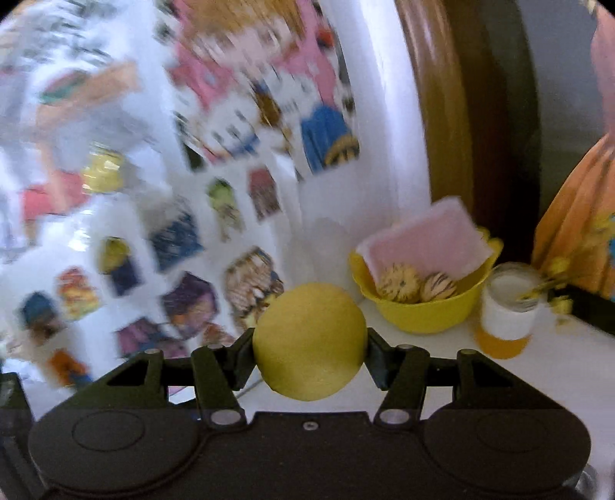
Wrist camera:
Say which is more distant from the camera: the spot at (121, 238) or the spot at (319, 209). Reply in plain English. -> I think the spot at (319, 209).
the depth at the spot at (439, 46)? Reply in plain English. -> 285 millimeters from the camera.
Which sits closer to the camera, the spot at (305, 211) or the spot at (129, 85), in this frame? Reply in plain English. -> Pretty sure it's the spot at (129, 85).
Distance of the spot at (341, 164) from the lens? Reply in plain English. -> The camera is 387 millimeters from the spot at (341, 164).
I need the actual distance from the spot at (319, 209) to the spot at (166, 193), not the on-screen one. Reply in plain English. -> I get 203 millimeters.
